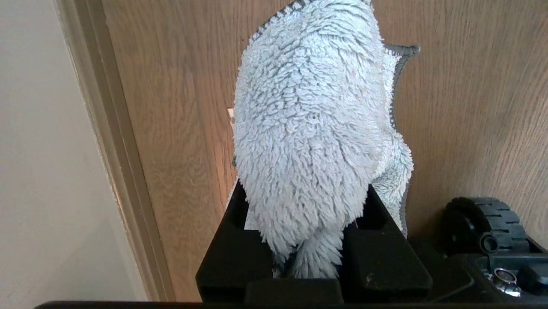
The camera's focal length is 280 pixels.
### How far is the spot at 178,234 from me, looking through this camera?
58.5 cm

### Depth to the spot at 38,13, please.
31.3 cm

### Compute the depth of the spot at 35,159 in camera coordinates.
31.1 cm

### How much is the distance from the spot at 38,13 to the spot at 35,159?
16.2 cm

### Determine whether the spot at 85,25 is positioned at a distance of less than 70 cm from the camera.
yes

### For the log: distance between the spot at 178,234 and the spot at 102,14?
41.2 cm

